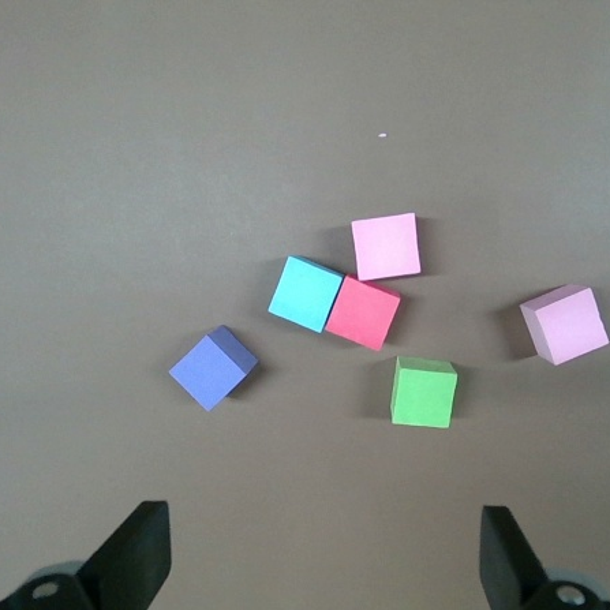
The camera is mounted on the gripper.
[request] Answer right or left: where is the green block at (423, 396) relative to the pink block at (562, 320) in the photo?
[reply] left
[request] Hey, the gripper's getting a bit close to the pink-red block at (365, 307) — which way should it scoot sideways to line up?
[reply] right
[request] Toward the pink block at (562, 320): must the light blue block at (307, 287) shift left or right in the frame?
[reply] right
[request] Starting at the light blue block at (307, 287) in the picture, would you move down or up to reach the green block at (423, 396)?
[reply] down
